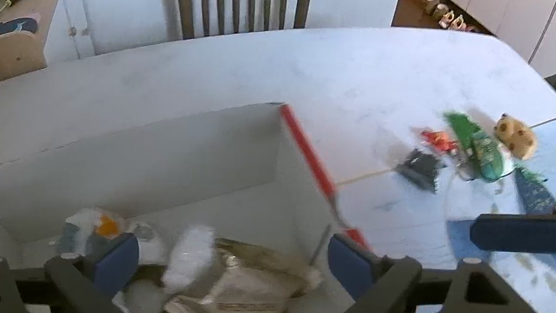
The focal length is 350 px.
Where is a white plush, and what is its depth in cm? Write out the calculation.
Pixel: (191, 255)
Endpoints: (171, 251), (208, 270)
Span in the image = √((208 − 171)² + (270 − 251)²) = 42 px
Real span ≈ 3.3 cm
Distance = focal length × real span / span in the image = 350 × 3.3 / 42 = 27.5 cm
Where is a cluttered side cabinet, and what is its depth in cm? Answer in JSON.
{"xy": [22, 33], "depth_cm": 44.7}
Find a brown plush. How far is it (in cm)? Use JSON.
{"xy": [516, 137], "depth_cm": 37.5}
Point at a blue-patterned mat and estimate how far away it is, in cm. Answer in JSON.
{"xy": [535, 194], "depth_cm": 35.2}
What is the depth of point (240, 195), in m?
0.347
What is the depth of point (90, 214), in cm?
27.3
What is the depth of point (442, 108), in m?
0.452
